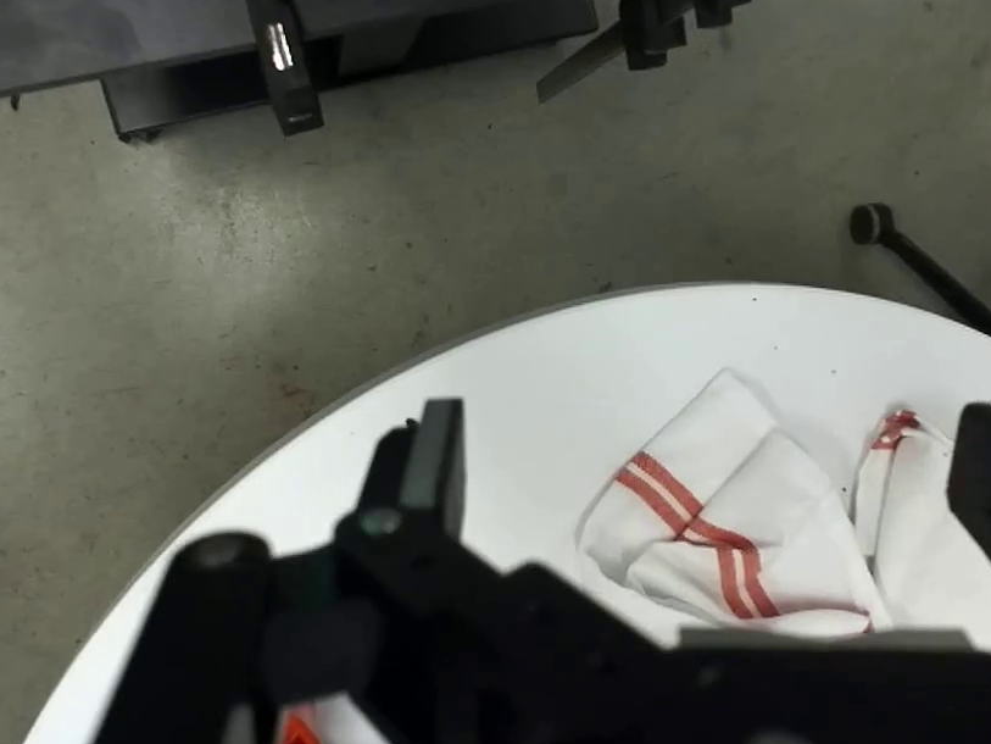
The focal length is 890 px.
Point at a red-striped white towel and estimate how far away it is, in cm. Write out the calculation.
Position in the image: (717, 529)
Edge pixels: (687, 612), (827, 476)
Size in the image = sqrt((827 - 687)^2 + (612 - 476)^2) = 195 px
Physical size: about 11.0 cm
Distance = focal length * physical size / size in the image = 890 * 11.0 / 195 = 50.2 cm
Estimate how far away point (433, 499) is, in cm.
12.4
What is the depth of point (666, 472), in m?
0.517
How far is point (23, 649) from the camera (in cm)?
119.5
